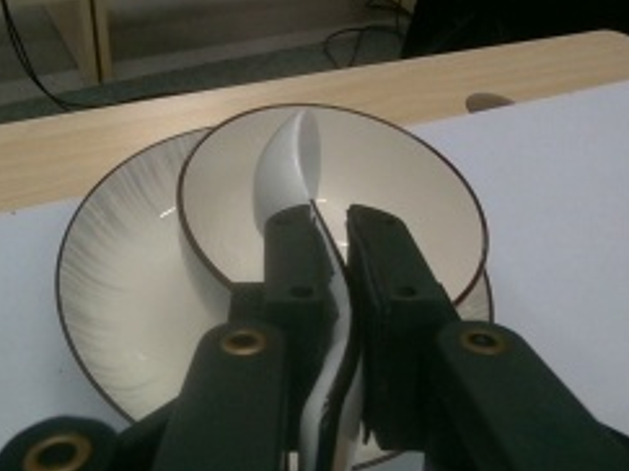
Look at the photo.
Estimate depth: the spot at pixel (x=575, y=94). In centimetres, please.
43.5 centimetres
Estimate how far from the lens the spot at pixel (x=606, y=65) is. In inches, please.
20.8 inches
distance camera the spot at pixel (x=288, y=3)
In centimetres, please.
194.1 centimetres
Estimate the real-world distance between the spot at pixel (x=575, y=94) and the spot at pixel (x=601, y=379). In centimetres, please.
25.3 centimetres
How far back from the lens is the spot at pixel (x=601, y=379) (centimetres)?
26.2 centimetres
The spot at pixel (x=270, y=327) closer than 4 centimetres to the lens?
no
